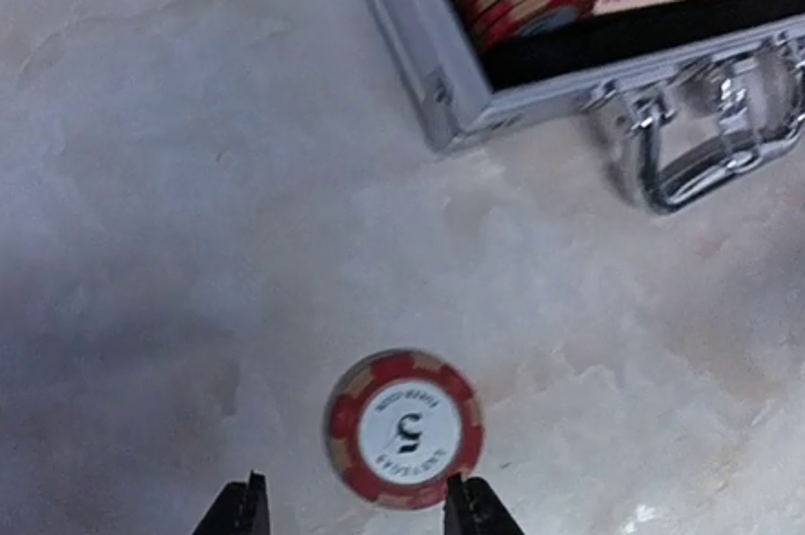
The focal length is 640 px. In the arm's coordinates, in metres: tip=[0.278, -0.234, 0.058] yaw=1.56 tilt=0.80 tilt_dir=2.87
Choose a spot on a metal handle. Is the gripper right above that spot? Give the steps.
Metal handle: at (740, 150)
Where the gripper would land: (299, 468)
Gap right in the image ~ 0.145 m
Gap up in the image ~ 0.086 m
Image right, in the arm's axes = (cos(yaw), sin(yaw)) = (cos(1.56), sin(1.56)) = (0.011, 1.000)
Image up, in the arm's axes = (-sin(yaw), cos(yaw)) = (-1.000, 0.011)
Move = gap right * image right + gap up * image up = 0.145 * (0.011, 1.000) + 0.086 * (-1.000, 0.011) = (-0.084, 0.146) m
Goal = tip + move = (0.278, -0.234) + (-0.084, 0.146) = (0.194, -0.088) m
Length of the move = sqrt((-0.084)**2 + 0.146**2) = 0.168 m
Lined up (within 0.02 m)? 0.168 >= 0.02, so no
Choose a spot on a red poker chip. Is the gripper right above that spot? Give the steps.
Red poker chip: at (405, 419)
Where the gripper would land: (299, 468)
Gap right in the image ~ 0.027 m
Gap up in the image ~ 0.010 m
Image right, in the arm's axes = (cos(yaw), sin(yaw)) = (cos(1.56), sin(1.56)) = (0.011, 1.000)
Image up, in the arm's axes = (-sin(yaw), cos(yaw)) = (-1.000, 0.011)
Move = gap right * image right + gap up * image up = 0.027 * (0.011, 1.000) + 0.010 * (-1.000, 0.011) = (-0.010, 0.027) m
Goal = tip + move = (0.278, -0.234) + (-0.010, 0.027) = (0.268, -0.207) m
Length of the move = sqrt((-0.010)**2 + 0.027**2) = 0.029 m
Lined up (within 0.02 m)? 0.029 >= 0.02, so no
